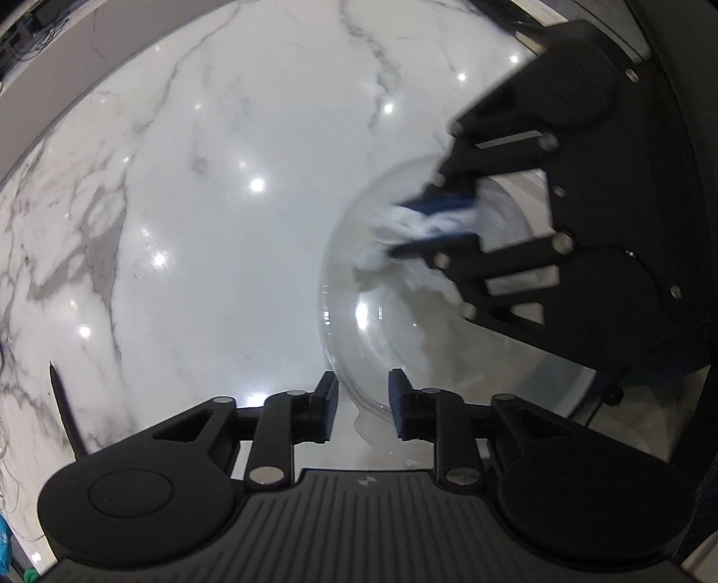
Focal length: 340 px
Query: What's the 3D distance pixel (479,185) to pixel (239,383)? (Unit: cm) Roughly is fine.
Result: About 19 centimetres.
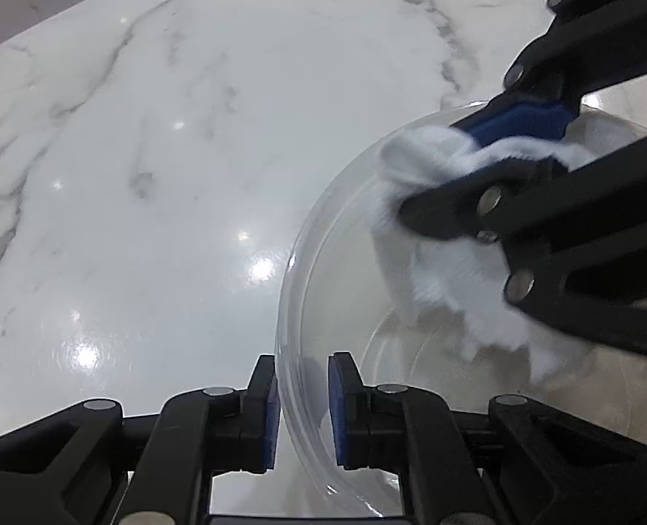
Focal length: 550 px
Query: What's the 3D distance pixel (482,372) to pixel (183,479)? (Unit: cm) Roughly is fine.
Result: About 15 centimetres.
